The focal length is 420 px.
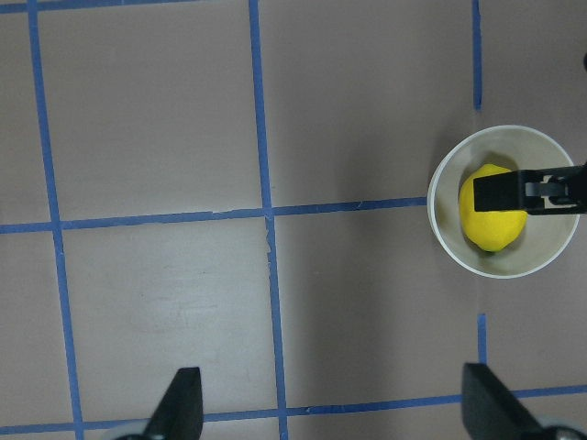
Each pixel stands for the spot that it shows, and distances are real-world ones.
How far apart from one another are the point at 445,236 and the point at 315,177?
16.0 cm

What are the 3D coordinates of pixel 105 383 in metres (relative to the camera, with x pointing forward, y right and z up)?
(0.499, -0.226, -0.194)

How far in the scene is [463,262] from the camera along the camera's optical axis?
1.417 feet

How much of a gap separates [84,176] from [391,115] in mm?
351

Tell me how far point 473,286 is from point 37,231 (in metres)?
0.507

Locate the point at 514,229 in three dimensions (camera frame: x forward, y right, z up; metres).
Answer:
(0.438, 0.224, -0.011)

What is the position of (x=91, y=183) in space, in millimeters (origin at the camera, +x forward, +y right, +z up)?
(477, -232, 40)

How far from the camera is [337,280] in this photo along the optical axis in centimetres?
49.3

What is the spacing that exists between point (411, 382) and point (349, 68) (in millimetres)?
373

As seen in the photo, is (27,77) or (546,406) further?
(546,406)

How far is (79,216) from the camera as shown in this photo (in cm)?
48.0

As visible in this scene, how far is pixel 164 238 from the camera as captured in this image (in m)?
0.484

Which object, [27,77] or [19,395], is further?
[19,395]

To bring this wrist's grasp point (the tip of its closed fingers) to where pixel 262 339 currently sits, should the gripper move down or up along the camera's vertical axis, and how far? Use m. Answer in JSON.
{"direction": "down", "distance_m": 0.083}

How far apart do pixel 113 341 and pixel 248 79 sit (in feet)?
1.112

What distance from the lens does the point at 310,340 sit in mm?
499

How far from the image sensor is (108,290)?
19.24 inches

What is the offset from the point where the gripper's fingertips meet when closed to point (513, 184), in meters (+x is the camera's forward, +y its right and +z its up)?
(0.140, 0.141, 0.083)

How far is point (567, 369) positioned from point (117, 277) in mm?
544

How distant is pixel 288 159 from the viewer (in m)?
0.479

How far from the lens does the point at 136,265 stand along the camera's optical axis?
487 mm

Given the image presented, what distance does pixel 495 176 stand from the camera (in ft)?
1.041

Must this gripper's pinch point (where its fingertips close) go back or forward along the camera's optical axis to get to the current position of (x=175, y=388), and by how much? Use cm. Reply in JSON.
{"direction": "back", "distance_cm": 3.1}

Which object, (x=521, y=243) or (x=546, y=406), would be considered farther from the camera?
(x=546, y=406)

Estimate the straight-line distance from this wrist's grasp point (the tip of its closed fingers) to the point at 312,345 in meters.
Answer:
0.351
